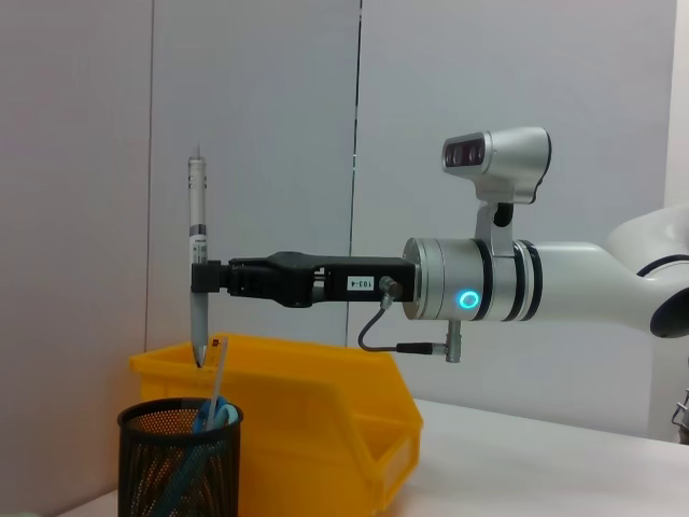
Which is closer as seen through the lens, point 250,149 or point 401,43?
point 250,149

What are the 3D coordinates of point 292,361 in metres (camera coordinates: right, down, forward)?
(-0.044, 0.096, 0.631)

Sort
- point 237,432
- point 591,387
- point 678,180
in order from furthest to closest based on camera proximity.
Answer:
point 678,180 → point 591,387 → point 237,432

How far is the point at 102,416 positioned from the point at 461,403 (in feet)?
1.645

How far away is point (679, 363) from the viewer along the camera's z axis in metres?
2.150

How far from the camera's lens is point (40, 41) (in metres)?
0.484

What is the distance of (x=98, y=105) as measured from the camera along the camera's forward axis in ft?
1.756

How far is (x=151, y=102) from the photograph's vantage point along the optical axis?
1.928 feet

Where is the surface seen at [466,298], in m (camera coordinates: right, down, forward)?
(0.095, 0.028, 0.484)

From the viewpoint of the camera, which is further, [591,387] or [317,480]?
[591,387]

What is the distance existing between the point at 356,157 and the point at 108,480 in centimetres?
55.3

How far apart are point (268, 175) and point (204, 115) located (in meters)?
0.128

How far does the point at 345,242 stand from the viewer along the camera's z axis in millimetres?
942

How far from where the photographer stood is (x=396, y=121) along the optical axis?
919 millimetres

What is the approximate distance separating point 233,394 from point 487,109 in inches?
21.42

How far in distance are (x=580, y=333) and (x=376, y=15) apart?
513mm

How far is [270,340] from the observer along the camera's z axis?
2.125ft

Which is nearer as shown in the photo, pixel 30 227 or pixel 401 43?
pixel 30 227

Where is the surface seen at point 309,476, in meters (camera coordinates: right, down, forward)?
(-0.021, 0.162, 0.496)

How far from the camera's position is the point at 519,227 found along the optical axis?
85.6 centimetres

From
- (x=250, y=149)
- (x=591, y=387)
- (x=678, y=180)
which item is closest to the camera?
(x=250, y=149)

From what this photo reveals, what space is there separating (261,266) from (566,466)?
0.409 m

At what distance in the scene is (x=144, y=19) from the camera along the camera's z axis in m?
0.577
